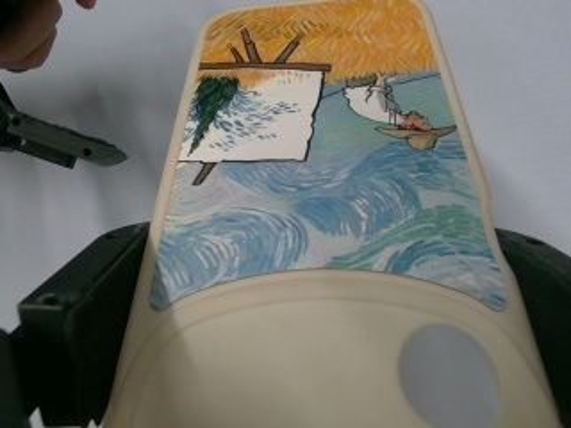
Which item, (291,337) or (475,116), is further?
(475,116)

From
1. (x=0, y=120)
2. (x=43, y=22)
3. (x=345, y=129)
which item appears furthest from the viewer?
(x=43, y=22)

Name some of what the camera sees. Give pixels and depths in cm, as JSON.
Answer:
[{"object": "painted phone case", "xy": [327, 179], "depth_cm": 8.3}]

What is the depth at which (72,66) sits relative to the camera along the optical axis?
307 mm

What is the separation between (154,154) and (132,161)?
1.4 centimetres

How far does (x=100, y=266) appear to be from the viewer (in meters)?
0.067

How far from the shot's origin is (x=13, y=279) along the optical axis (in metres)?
0.208

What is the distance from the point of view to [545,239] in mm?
172

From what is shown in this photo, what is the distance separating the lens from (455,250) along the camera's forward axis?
0.238 ft

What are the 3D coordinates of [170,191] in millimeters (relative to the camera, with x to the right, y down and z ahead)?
(-26, -5, 86)

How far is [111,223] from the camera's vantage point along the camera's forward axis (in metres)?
0.216

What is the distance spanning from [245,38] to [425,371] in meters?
0.102

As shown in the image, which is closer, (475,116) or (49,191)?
(475,116)

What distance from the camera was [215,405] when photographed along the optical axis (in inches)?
2.48

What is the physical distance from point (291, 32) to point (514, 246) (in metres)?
0.084

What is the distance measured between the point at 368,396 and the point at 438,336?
16mm

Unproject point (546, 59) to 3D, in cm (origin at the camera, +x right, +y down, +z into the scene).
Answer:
(15.1, -8.9, 22.6)

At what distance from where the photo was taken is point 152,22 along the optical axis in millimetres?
321
